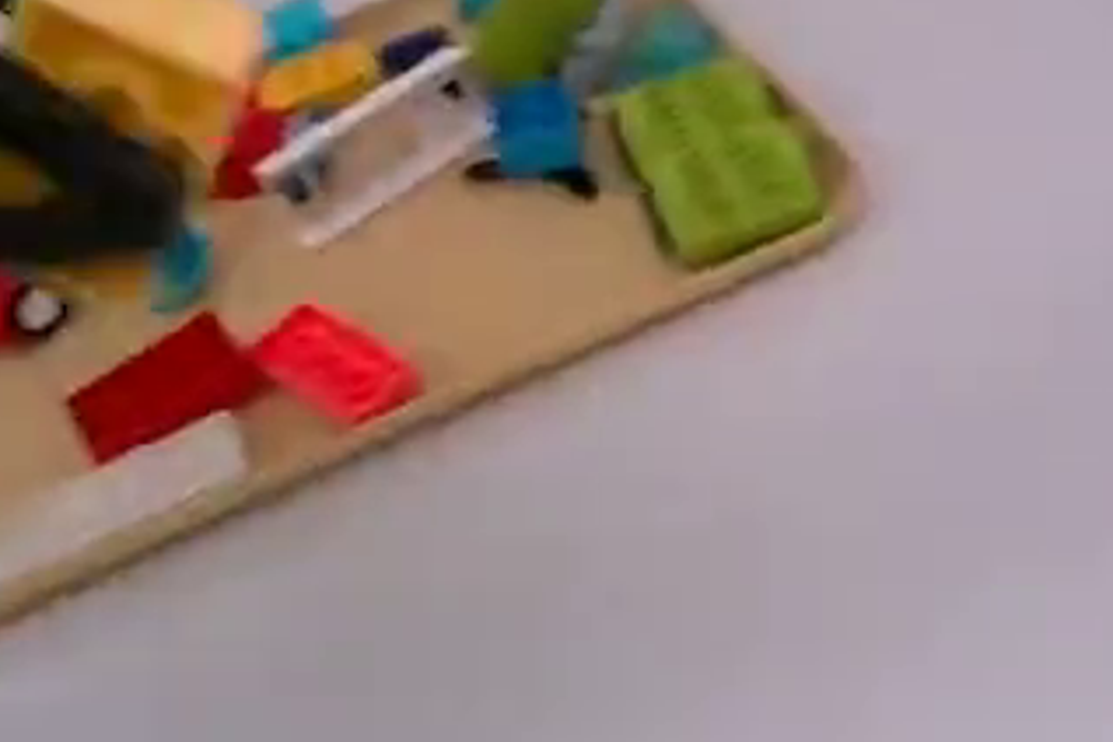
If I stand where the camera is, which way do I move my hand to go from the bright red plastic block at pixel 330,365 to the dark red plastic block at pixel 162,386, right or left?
left
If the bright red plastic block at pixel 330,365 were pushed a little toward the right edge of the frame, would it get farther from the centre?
no
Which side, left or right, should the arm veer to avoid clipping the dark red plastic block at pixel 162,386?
right
